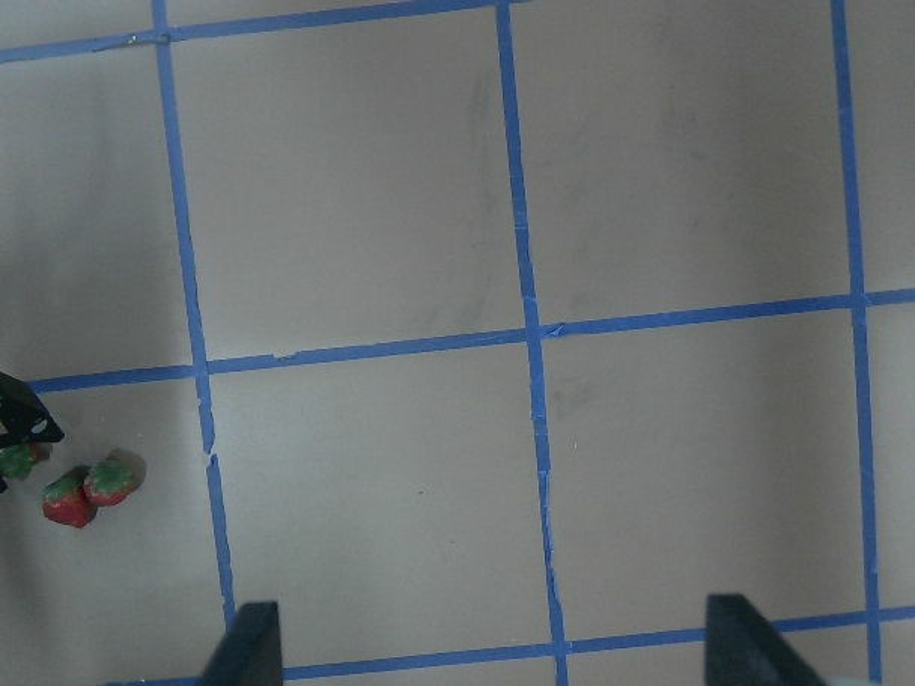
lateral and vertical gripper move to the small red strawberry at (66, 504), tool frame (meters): left 0.276, down 0.077
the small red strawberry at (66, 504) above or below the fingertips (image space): above
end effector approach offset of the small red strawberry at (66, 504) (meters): 0.324
